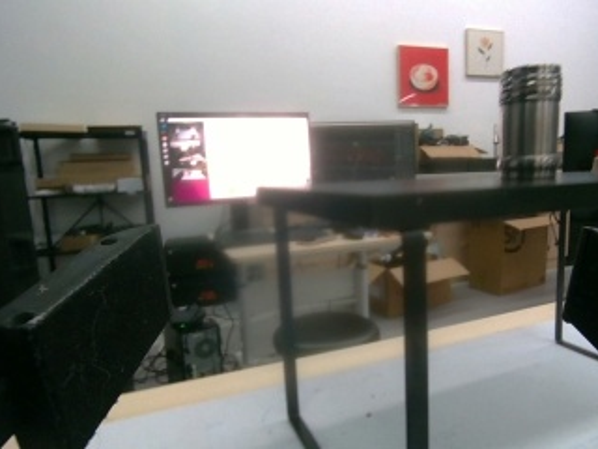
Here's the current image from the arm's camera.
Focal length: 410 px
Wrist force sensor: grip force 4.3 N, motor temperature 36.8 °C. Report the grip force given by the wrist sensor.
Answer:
The grip force is 4.3 N.
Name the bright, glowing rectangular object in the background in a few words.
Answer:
A computer monitor
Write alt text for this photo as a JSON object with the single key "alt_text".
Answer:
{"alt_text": "A black stand holding a shiny metallic cylinder, with a bright screen, cardboard boxes and shelves in the room behind it."}
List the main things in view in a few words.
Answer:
Black stand, metallic cylinder, monitors, cardboard boxes, shelves, stool, wall pictures
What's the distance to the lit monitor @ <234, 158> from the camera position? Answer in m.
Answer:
About 1.66 metres
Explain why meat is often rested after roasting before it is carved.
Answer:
Resting lets the meat hold on to more of its juices when it is cut.
